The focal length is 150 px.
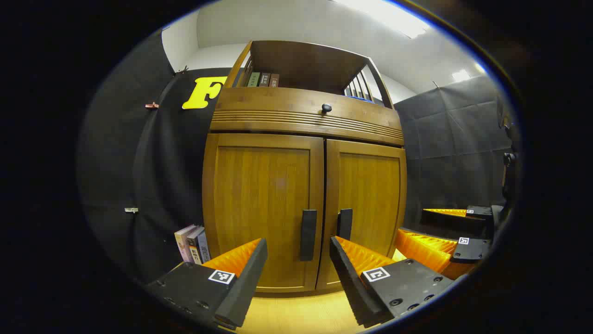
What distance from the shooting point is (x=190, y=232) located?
0.424 meters

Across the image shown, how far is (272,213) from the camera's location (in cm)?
30.0

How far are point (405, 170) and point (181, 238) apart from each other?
0.786 metres

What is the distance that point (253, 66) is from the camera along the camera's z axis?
566mm

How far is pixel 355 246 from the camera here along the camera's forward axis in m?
0.115

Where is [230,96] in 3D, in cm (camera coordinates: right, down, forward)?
(-17.0, -21.7, 32.0)

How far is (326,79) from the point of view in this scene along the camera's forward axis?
70.8 centimetres

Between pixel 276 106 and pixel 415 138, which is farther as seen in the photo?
pixel 415 138

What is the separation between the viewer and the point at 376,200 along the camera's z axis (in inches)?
13.15

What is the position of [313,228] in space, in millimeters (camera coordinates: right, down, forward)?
(39, 134, 274)

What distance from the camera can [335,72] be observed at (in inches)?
24.91

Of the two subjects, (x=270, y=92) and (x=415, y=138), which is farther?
(x=415, y=138)

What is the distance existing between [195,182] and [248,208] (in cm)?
55.5

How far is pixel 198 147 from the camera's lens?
66.9 centimetres

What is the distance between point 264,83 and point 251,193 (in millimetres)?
570

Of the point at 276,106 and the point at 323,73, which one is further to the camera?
the point at 323,73

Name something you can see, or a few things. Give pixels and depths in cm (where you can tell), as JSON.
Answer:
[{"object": "pale wood floor", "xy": [296, 315]}, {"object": "round dark knob", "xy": [326, 108], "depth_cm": 33.1}, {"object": "black cloth wall", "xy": [153, 185]}]

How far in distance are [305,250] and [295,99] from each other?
1.325 ft
